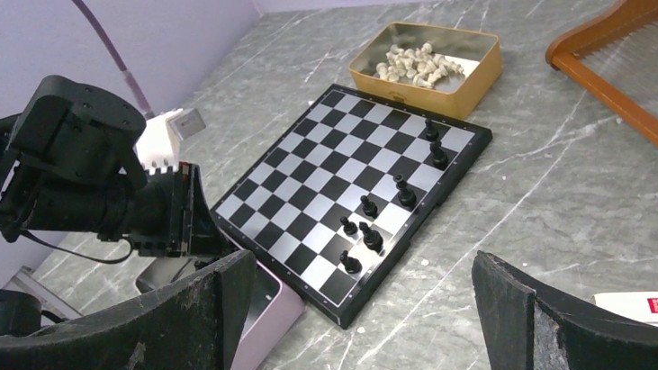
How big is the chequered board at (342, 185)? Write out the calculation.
True size ≈ 27.7 cm
Edge pixels: (275, 274), (404, 106)
Apparent size = √((404 - 275)² + (274 - 106)²) = 212 px
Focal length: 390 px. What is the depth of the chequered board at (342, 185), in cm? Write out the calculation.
Depth = focal length × true size / apparent size = 390 × 27.7 / 212 = 51.0 cm
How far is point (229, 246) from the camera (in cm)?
47.3
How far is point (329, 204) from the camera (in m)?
0.47
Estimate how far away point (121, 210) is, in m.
0.35
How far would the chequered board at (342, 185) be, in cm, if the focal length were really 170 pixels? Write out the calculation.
Depth = focal length × true size / apparent size = 170 × 27.7 / 212 = 22.2 cm
